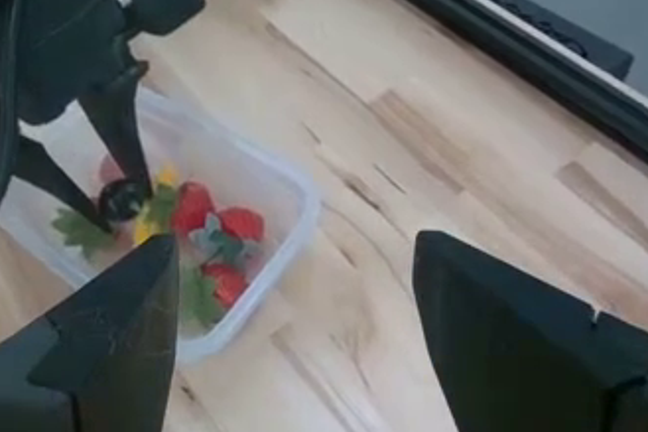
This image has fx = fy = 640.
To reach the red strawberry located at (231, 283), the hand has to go left.
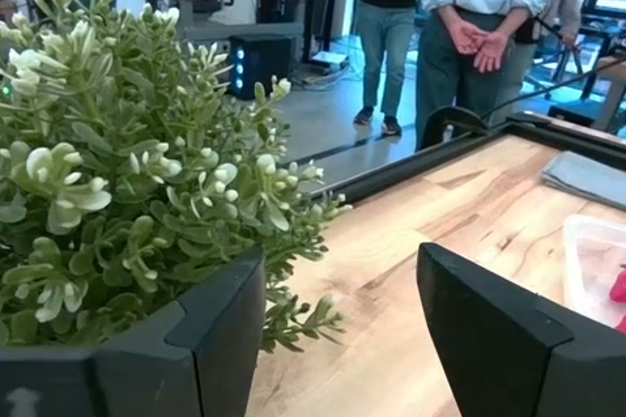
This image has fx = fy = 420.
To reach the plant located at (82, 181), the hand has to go left.
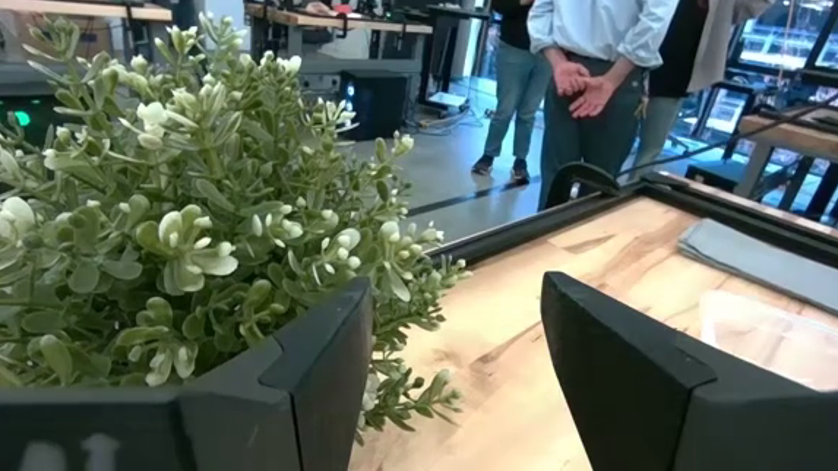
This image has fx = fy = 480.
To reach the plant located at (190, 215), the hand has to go left.
